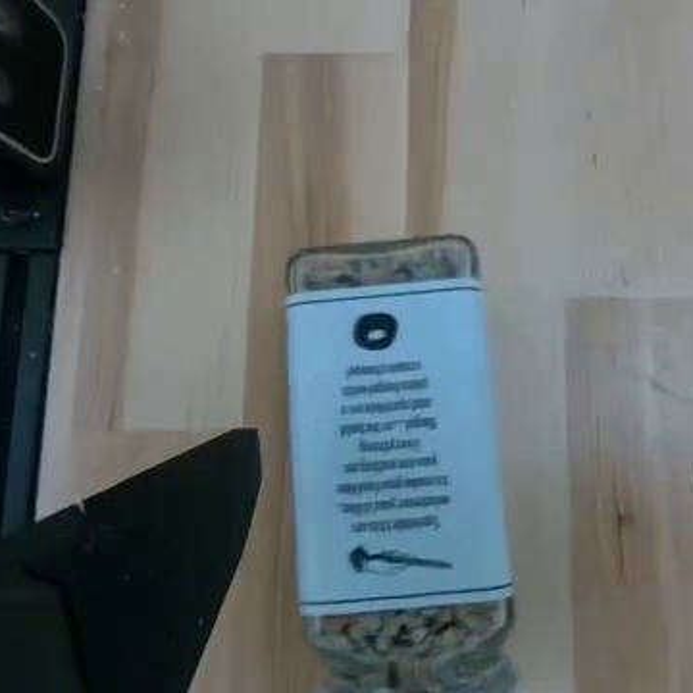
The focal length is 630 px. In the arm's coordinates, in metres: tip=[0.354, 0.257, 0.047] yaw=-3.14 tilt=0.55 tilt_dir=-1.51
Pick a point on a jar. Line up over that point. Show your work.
Jar: at (414, 647)
Where the gripper would land: (481, 459)
Offset right in the image ~ -0.013 m
Offset up in the image ~ -0.036 m
Image right, in the arm's axes = (cos(yaw), sin(yaw)) = (cos(-3.14), sin(-3.14)) = (-1.000, -0.002)
Image up, in the arm's axes = (-sin(yaw), cos(yaw)) = (0.002, -1.000)
Move = offset right * image right + offset up * image up = -0.013 * (-1.000, -0.002) + (-0.036) * (0.002, -1.000) = (0.013, 0.036) m
New position = tip + move = (0.354, 0.257) + (0.013, 0.036) = (0.367, 0.293) m
Length of the move = sqrt(0.013**2 + 0.036**2) = 0.038 m
Already lined up (within 0.02 m)? 0.038 >= 0.02, so no
